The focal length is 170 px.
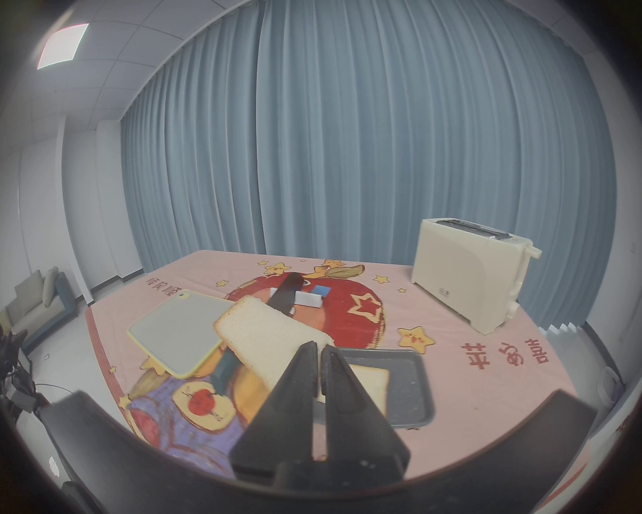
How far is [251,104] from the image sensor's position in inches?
33.61

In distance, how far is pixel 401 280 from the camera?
16.36 inches

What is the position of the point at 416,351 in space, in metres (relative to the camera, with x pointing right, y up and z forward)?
(0.134, -0.132, 0.207)

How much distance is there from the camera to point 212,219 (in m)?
1.318

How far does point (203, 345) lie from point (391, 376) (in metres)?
0.287

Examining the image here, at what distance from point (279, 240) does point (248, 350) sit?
110.6cm

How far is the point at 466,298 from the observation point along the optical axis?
0.246 meters

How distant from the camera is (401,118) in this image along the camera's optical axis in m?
0.676

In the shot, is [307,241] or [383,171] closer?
[383,171]

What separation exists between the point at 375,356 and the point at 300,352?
187 mm

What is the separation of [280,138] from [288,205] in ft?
1.381

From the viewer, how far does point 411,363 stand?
199 millimetres

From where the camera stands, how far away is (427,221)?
32.7 centimetres

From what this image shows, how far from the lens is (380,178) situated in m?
0.828

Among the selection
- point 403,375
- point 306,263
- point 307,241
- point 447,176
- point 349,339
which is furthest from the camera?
point 307,241

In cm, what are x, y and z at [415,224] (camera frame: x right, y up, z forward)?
(51.2, 17.8, 86.0)

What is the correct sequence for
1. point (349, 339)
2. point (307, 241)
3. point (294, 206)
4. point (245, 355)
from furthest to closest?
point (307, 241) → point (294, 206) → point (349, 339) → point (245, 355)

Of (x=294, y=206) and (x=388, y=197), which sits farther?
(x=294, y=206)

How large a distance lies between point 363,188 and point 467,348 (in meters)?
0.842

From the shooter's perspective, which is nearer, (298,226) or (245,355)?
(245,355)

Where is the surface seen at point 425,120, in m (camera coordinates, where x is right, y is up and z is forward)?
(0.520, 0.682, 0.643)

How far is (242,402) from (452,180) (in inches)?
44.38

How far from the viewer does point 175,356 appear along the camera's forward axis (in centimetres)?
20.5
